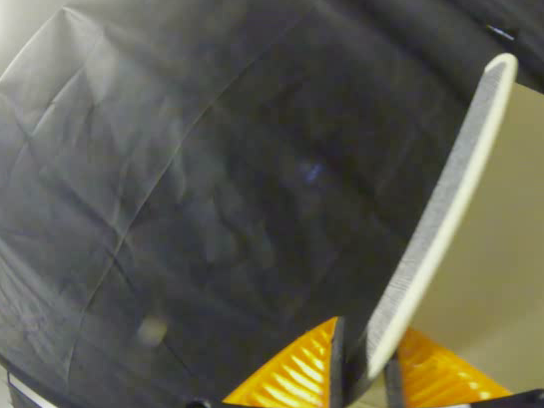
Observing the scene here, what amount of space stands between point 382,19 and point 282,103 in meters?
0.332

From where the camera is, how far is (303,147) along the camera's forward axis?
594 mm

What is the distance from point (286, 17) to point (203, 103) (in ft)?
0.910

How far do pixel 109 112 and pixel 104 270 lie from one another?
0.365m

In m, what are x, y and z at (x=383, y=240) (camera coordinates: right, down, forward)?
(0.207, 0.082, 0.586)

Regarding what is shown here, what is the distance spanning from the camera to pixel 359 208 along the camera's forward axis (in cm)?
58.9

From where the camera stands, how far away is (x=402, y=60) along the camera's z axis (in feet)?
1.927

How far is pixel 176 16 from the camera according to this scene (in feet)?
1.993

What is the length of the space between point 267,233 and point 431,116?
0.424 meters

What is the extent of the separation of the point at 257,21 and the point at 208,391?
0.904 metres

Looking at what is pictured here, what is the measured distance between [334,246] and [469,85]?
1.652ft

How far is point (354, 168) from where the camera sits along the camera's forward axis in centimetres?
59.1

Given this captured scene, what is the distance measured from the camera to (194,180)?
602 millimetres

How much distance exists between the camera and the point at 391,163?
588mm

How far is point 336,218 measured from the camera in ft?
1.936

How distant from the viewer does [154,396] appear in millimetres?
605

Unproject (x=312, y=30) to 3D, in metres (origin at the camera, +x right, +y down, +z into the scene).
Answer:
(0.061, -0.416, 0.596)

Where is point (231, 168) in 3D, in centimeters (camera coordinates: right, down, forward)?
(-7.7, -7.4, 59.9)
